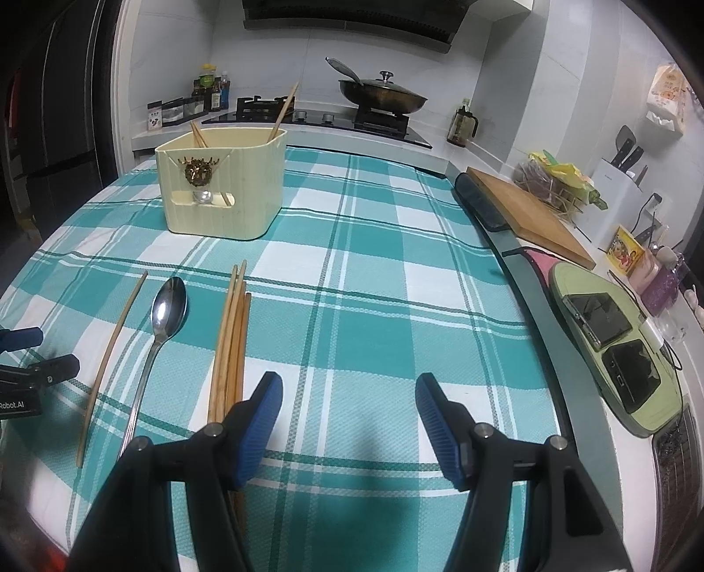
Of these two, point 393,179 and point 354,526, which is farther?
point 393,179

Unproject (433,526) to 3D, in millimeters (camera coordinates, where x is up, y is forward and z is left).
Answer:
(-162, 140, -63)

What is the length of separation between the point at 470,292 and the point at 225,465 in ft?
1.11

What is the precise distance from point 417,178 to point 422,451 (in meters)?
0.62

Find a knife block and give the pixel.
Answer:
[622, 193]

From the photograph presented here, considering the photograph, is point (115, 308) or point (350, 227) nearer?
point (115, 308)

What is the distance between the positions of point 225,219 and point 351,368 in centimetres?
23.8

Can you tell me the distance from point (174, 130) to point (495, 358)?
1010 millimetres

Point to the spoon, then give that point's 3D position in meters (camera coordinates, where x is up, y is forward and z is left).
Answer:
[167,308], at (-0.004, 0.213, 0.169)

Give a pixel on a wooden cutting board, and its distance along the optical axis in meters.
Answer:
(533, 214), 0.410 meters

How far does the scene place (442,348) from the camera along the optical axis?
0.26 m

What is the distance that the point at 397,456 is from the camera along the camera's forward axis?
7.05 inches

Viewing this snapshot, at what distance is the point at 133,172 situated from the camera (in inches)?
18.64

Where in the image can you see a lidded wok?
(383,94)

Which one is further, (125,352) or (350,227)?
(350,227)

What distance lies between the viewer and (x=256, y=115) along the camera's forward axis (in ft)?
2.42

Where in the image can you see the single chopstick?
(109,349)

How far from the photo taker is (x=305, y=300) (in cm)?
27.5

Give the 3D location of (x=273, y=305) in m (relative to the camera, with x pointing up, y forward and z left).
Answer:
(-0.001, 0.264, 0.074)

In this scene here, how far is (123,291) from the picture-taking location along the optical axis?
9.23 inches

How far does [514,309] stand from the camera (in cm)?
32.3

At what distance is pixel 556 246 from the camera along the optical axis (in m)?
0.34
